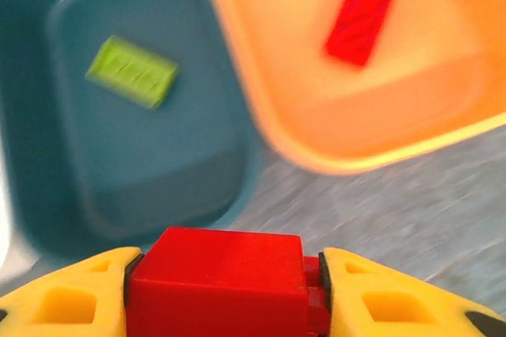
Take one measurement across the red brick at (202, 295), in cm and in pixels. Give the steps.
Real span ≈ 3.4 cm
Opposite edges: (127, 295), (309, 295)
Apparent span = 309 − 127 = 182 px
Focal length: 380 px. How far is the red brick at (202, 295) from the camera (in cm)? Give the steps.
Depth = focal length × real span ÷ apparent span = 380 × 3.4 ÷ 182 = 7.1 cm
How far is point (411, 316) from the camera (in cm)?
6.5
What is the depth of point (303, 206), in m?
0.264
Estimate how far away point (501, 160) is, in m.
0.244
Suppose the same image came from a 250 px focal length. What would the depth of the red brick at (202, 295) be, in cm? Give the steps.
Depth = focal length × real span ÷ apparent span = 250 × 3.4 ÷ 182 = 4.7 cm
